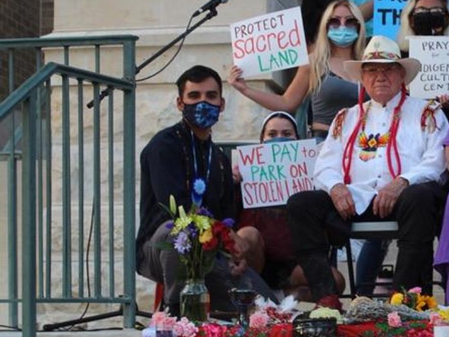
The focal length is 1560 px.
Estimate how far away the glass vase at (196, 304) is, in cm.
716.4
